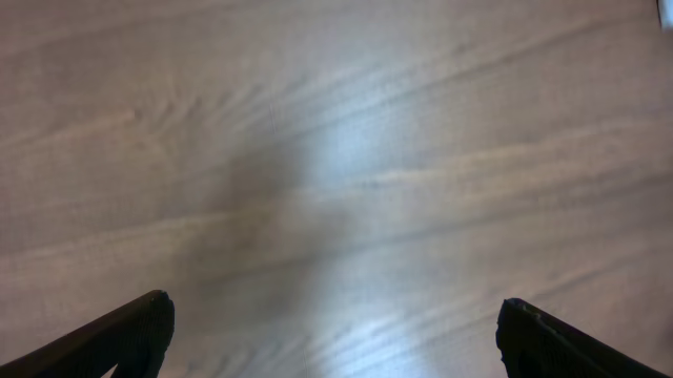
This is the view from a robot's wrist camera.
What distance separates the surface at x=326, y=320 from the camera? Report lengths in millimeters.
389 mm
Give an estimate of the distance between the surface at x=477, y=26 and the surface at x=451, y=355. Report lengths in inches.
15.0 in
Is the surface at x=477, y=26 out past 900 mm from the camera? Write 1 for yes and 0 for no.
0
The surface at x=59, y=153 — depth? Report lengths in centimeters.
35.3 cm
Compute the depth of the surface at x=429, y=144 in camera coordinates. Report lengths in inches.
15.1 in
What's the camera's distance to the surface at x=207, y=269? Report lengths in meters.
0.374 m
